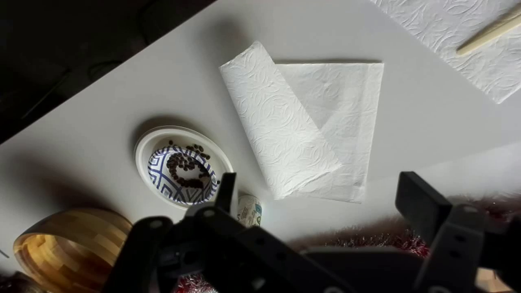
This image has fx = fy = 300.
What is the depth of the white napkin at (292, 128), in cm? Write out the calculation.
True size ≈ 25.1 cm
Edges: (282, 198), (302, 64)
Size in the image = √((302 - 282)² + (198 - 64)²) = 135 px
Depth = focal length · true size / size in the image = 300 · 25.1 / 135 = 55.8 cm
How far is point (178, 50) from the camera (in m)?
0.506
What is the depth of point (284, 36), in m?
0.460
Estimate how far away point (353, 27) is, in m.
0.434
